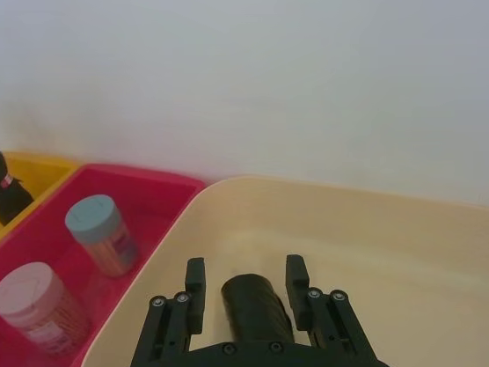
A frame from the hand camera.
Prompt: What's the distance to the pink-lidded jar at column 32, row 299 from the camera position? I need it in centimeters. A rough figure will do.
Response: 27 centimeters.

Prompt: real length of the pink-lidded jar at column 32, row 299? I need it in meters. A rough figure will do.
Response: 0.09 meters.

